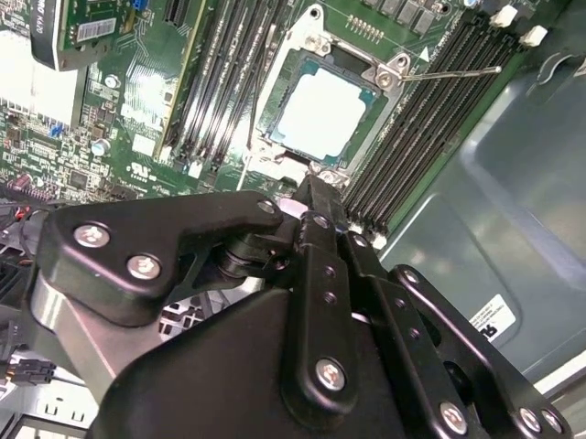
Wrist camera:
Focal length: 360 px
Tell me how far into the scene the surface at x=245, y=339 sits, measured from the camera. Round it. Its depth is about 7cm.
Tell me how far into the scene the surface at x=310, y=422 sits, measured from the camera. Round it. Its depth is about 6cm.
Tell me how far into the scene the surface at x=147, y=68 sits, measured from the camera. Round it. Its depth is about 21cm.
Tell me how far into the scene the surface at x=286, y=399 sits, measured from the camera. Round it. Its depth is about 6cm.
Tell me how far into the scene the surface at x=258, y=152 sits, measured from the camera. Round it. Its depth is about 23cm.
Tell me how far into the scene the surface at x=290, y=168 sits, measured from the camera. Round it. Its depth is about 24cm.
